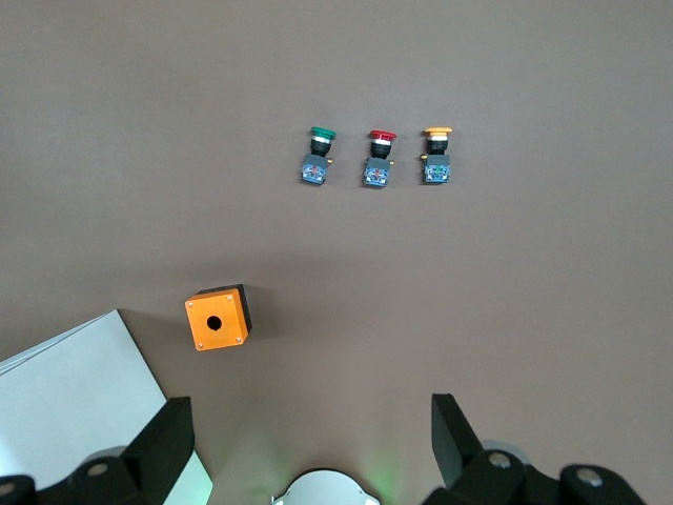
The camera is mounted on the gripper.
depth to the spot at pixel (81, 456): 46.7 cm
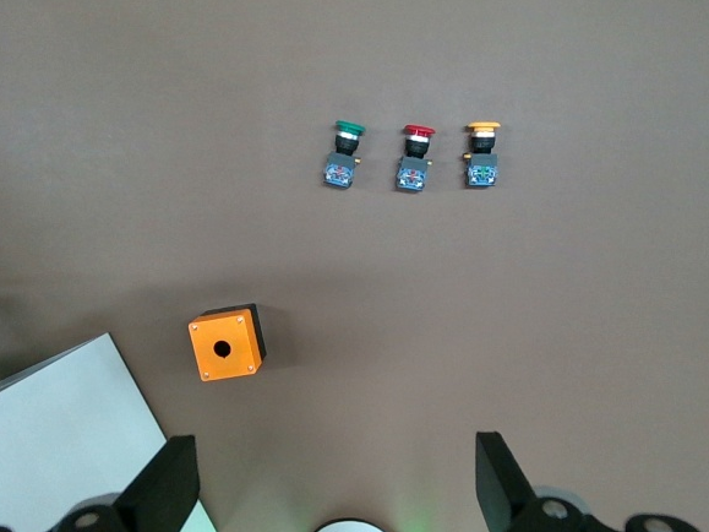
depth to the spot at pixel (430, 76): 59.4 cm
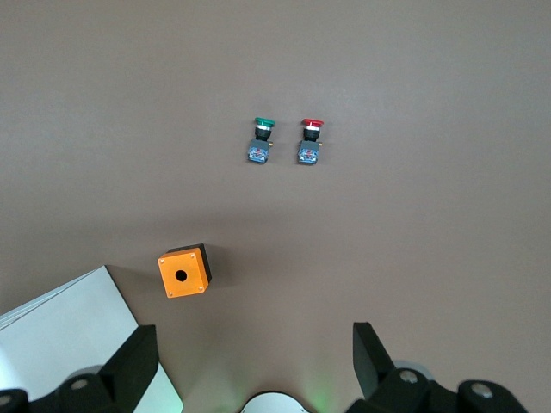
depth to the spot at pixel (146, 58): 61.0 cm
